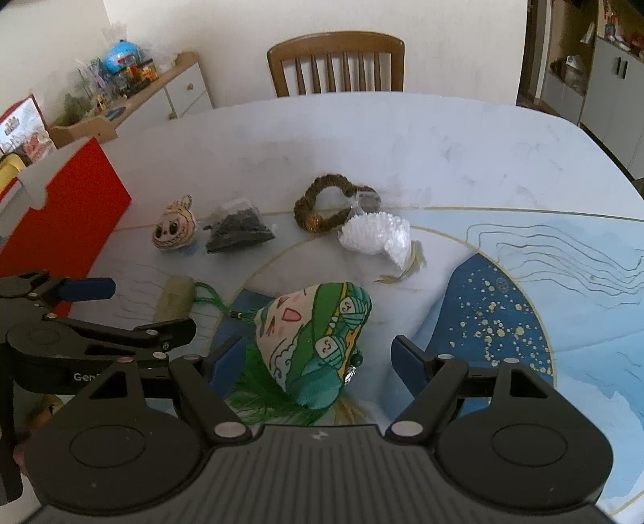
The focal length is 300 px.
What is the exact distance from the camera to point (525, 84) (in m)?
2.05

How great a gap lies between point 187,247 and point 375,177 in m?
0.20

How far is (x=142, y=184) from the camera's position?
14.14 inches

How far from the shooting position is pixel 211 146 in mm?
385

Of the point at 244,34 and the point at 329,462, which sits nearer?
the point at 329,462

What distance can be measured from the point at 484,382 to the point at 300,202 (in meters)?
0.22

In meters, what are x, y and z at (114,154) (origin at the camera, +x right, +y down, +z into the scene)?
(-0.407, -0.231, 0.461)

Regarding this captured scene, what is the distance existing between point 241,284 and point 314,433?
0.617 feet

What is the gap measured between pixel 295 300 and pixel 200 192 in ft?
0.73

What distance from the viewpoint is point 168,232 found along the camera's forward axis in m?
0.25

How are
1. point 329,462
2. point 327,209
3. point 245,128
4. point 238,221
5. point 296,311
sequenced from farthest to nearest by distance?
1. point 245,128
2. point 327,209
3. point 238,221
4. point 296,311
5. point 329,462

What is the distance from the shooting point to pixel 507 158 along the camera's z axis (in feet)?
0.98

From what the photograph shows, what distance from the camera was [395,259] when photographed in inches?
8.46

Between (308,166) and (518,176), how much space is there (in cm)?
24.1

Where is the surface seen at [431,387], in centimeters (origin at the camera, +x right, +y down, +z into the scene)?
(2.9, 3.1, 7.2)

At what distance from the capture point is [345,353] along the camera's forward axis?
0.16 meters

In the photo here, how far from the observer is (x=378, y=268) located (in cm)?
22.6

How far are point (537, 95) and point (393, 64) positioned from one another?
246.5 centimetres

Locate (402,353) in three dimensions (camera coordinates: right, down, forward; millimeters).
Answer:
(33, 33, 115)

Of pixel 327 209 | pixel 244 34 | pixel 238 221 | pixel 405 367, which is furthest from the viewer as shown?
pixel 244 34

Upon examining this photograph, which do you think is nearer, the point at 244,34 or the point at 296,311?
the point at 296,311

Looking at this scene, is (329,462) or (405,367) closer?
(329,462)

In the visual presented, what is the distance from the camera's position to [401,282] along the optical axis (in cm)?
21.6
